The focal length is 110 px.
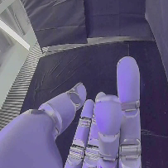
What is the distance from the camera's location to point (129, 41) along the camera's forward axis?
1164 mm

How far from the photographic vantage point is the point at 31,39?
1855mm

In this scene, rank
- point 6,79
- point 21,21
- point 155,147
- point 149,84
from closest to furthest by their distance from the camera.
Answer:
1. point 155,147
2. point 149,84
3. point 6,79
4. point 21,21

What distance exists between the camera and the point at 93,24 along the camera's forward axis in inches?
45.42

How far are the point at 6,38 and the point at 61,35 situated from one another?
1.233 meters

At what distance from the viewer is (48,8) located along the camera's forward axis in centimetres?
106.2

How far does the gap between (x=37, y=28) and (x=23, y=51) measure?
607mm

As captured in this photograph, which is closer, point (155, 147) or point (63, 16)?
point (155, 147)

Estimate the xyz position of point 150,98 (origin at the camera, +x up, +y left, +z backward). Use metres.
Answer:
(-0.053, -0.501, -0.800)

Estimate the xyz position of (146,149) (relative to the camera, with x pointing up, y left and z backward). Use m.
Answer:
(-0.301, -0.429, -0.638)

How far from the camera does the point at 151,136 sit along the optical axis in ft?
2.195

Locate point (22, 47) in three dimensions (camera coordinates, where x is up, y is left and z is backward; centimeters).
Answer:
(55.2, 98.9, -173.0)

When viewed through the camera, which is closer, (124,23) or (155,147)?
(155,147)

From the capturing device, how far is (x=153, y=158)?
1.955ft

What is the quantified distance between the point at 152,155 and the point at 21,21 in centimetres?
286.4

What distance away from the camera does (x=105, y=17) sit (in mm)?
1090

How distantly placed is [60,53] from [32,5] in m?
0.520

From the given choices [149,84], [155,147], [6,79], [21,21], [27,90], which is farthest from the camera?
[21,21]

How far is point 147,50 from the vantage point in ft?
3.413

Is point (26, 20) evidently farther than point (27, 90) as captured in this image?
Yes

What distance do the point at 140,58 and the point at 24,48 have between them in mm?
1637

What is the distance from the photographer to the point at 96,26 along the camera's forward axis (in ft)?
3.814

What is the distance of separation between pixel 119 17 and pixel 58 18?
1.938ft
